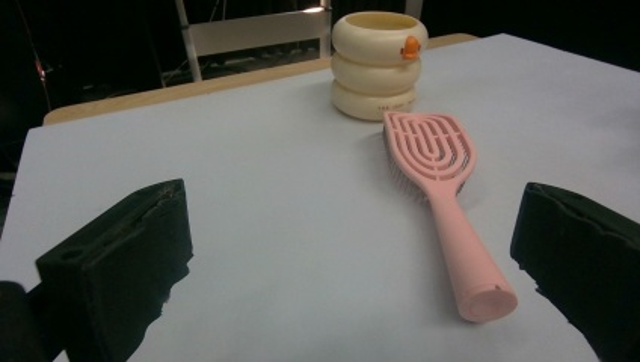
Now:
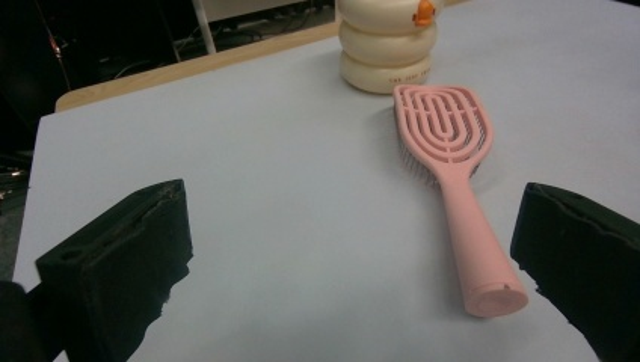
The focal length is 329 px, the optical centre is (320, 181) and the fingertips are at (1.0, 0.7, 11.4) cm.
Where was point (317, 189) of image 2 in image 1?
[310, 203]
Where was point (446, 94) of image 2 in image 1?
[431, 120]
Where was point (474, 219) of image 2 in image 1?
[464, 229]
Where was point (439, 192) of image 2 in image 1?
[428, 207]
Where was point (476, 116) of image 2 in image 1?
[459, 140]
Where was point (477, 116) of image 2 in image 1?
[461, 140]
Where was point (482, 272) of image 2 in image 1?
[473, 275]
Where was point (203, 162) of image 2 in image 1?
[195, 175]
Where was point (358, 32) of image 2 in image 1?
[350, 62]
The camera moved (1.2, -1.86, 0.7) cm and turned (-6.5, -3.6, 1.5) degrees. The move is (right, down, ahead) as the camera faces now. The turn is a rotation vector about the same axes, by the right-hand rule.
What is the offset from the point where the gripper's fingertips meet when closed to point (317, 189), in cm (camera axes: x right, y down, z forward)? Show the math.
Same point in image 1: (310, 203)
Lens distortion: small
Corrected for the turn = (310, 203) rotated by (6.5, 3.6, -1.5) degrees = (331, 166)
Parallax in y = 166 - 189 = -23 px
Pixels from centre = 166 - 181 = -15 px
Depth = (focal length * move down - pixels from centre * move ahead) / parallax = (329 * (-1.86) - (-15) * 0.7) / (-23) = (-611.94 - (-10.5)) / (-23) = -601.44 / (-23) = 26.1 cm
Right of the camera = (x - centre x) * depth / focal length = (317 - 320) * 26.1 / 329 = -0.2 cm
Down from the camera = (y - centre y) * depth / focal length = (189 - 181) * 26.1 / 329 = 0.6 cm
From the fingertips = (right, down, depth) - fingertips = (-0.2, 0.6, 26.1) - (1.0, 0.7, 11.4) = (-1.2, -0.1, 14.7) cm
Is that point where the fingertips would close? no
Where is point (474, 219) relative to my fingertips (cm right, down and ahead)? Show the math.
Same point in image 1: (464, 229)
Lens distortion: small
Corrected for the turn = (464, 229) rotated by (6.5, 3.6, -1.5) degrees = (489, 188)
Parallax in y = 188 - 219 = -31 px
Pixels from centre = 188 - 181 = 7 px
Depth = (focal length * move down - pixels from centre * move ahead) / parallax = (329 * (-1.86) - 7 * 0.7) / (-31) = (-611.94 - 4.9) / (-31) = -616.84 / (-31) = 19.9 cm
Right of the camera = (x - centre x) * depth / focal length = (474 - 320) * 19.9 / 329 = 9.3 cm
Down from the camera = (y - centre y) * depth / focal length = (219 - 181) * 19.9 / 329 = 2.3 cm
From the fingertips = (right, down, depth) - fingertips = (9.3, 2.3, 19.9) - (1.0, 0.7, 11.4) = (8.3, 1.6, 8.5) cm
Is that point where the fingertips would close? no
